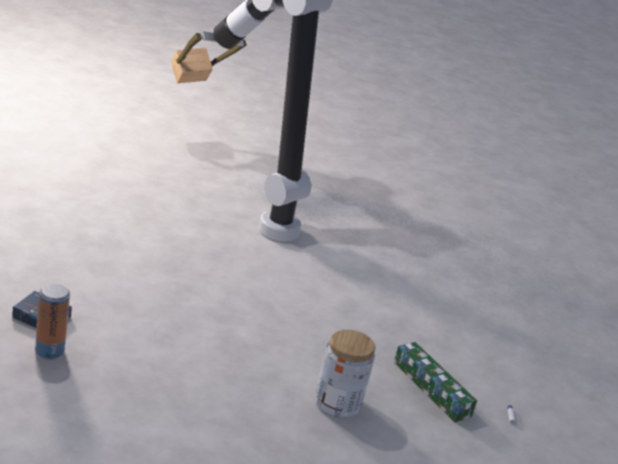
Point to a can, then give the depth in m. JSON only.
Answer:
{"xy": [52, 321], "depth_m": 1.929}

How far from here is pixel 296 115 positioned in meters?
2.366

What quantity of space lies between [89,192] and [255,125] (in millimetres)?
637

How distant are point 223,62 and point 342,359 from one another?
163.8cm

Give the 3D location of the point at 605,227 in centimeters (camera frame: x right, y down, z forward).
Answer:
(77.5, -1.1, 286.2)

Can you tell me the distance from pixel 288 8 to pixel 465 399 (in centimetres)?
87.9

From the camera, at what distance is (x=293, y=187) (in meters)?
2.427

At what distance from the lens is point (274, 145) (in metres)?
2.914

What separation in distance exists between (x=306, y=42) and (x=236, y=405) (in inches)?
31.26

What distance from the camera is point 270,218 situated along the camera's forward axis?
2492 mm

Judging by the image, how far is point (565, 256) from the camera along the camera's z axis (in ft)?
8.799

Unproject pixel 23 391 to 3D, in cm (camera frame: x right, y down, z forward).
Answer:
(-49.1, 27.5, 188.6)

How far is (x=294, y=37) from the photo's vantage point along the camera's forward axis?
2.301m

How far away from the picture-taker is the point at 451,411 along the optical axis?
2.038 m

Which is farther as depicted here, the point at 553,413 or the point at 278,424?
the point at 553,413

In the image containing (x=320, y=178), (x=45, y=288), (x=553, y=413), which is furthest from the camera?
(x=320, y=178)

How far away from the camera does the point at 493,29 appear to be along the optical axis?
414.2 centimetres

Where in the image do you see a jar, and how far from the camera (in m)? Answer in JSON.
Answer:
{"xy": [345, 373], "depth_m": 1.931}

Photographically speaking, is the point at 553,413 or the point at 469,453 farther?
the point at 553,413
